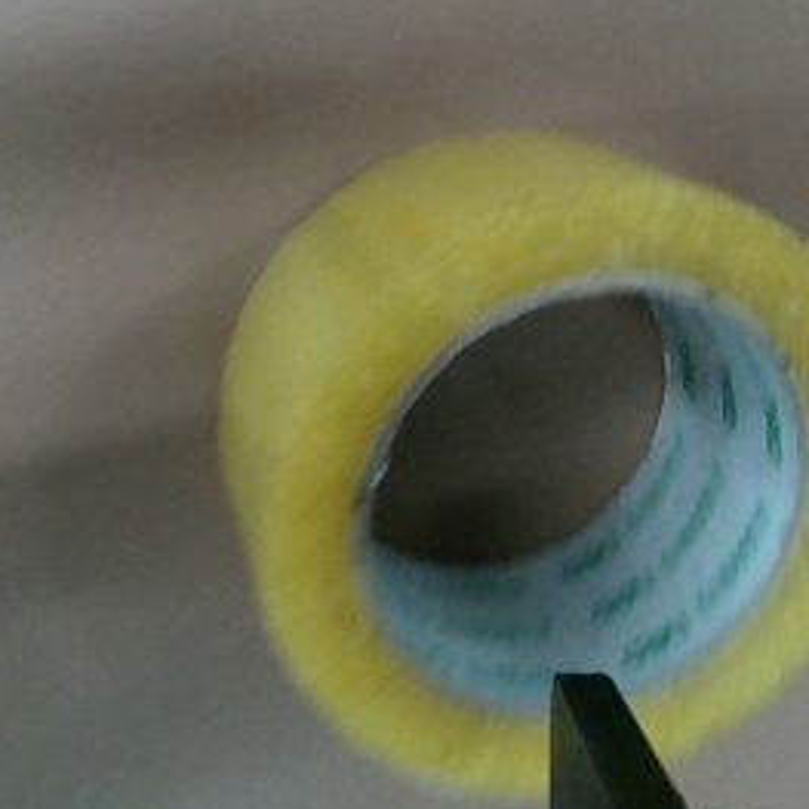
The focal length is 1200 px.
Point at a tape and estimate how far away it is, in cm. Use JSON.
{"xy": [721, 561], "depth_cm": 21.4}
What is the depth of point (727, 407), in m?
0.22
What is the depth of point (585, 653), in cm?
21.4
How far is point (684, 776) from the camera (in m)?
0.27
